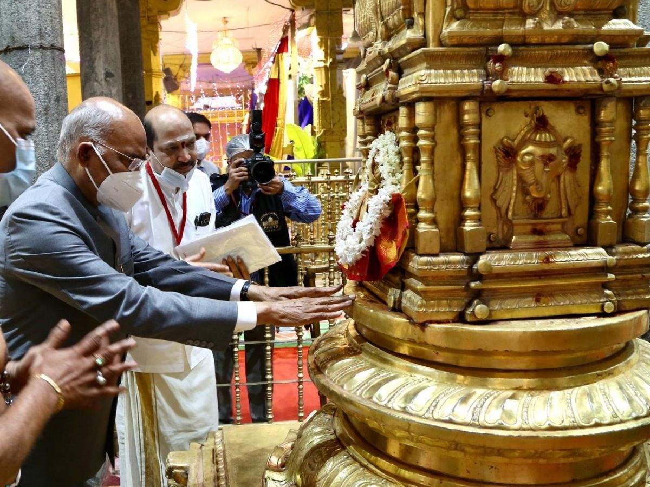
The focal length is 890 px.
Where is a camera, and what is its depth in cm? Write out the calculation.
Location: (258, 158)
Endpoints: (255, 110), (257, 186)
Size in the image = sqrt((257 - 255)^2 + (186 - 110)^2) = 76 px
Actual size: about 30.8 cm
Depth = focal length * actual size / size in the image = 890 * 30.8 / 76 = 360.7 cm
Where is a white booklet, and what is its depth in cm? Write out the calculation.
Location: (234, 244)
Endpoints: (176, 247), (272, 244)
Size in the image = sqrt((272 - 176)^2 + (247 - 244)^2) = 96 px
Actual size: about 31.6 cm
Depth = focal length * actual size / size in the image = 890 * 31.6 / 96 = 293.0 cm
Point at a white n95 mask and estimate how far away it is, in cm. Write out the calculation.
Location: (117, 188)
Endpoints: (90, 143), (135, 202)
Size in the image = sqrt((135 - 90)^2 + (202 - 143)^2) = 74 px
Actual size: about 20.7 cm
Depth = focal length * actual size / size in the image = 890 * 20.7 / 74 = 249.0 cm
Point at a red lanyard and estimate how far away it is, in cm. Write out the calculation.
Location: (166, 209)
Endpoints: (148, 162), (182, 239)
Size in the image = sqrt((182 - 148)^2 + (239 - 162)^2) = 84 px
Actual size: about 29.7 cm
Depth = focal length * actual size / size in the image = 890 * 29.7 / 84 = 314.7 cm
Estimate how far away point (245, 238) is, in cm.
291.3
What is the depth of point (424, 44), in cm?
208.5
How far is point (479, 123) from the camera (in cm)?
205.4
